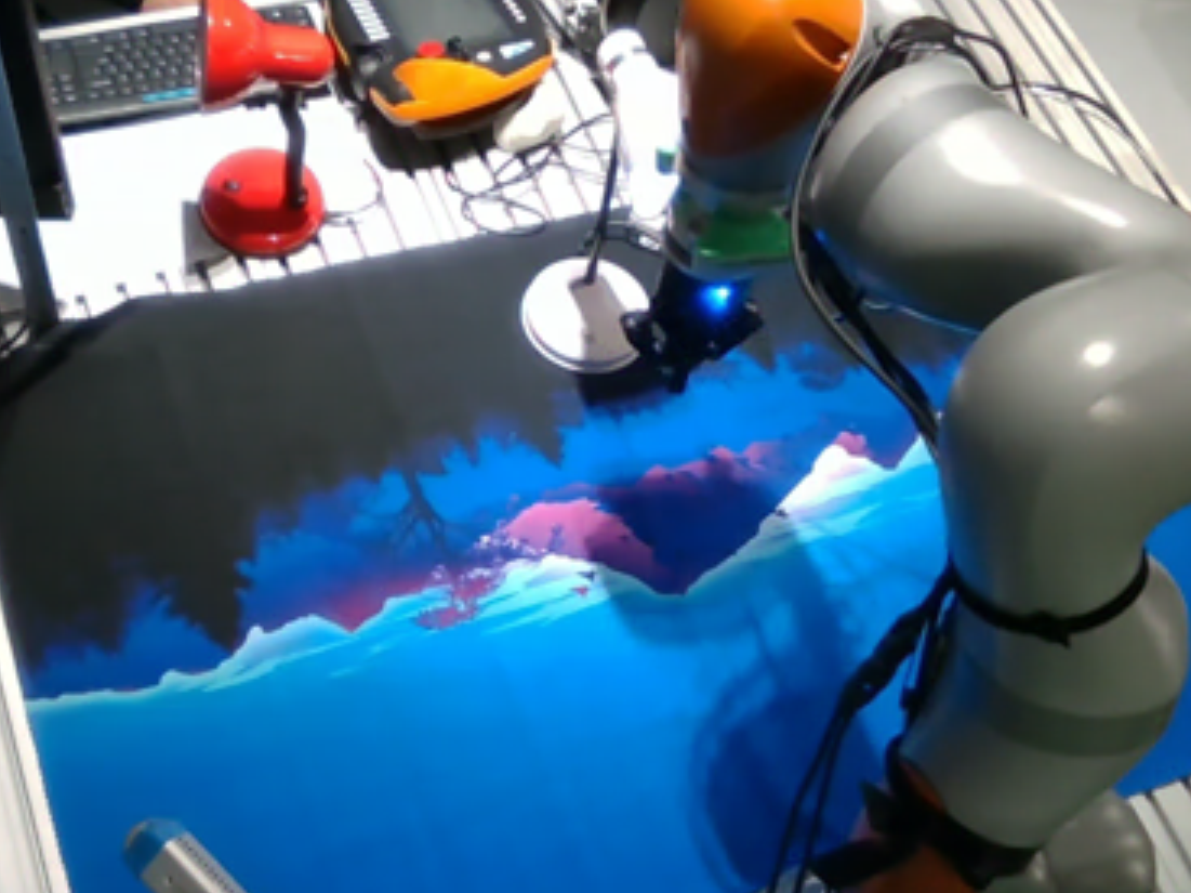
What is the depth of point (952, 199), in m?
0.85
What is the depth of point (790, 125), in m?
1.03
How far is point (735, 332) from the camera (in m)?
1.29
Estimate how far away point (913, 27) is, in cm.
101.4
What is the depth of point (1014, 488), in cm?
75.5
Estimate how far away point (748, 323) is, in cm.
128.4
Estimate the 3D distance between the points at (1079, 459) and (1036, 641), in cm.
13.8
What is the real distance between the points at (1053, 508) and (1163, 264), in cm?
14.6
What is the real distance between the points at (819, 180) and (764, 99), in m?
0.12
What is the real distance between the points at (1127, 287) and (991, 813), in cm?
32.9
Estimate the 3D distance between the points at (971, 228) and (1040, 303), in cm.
9.1
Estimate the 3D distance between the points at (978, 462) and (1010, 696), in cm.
17.7
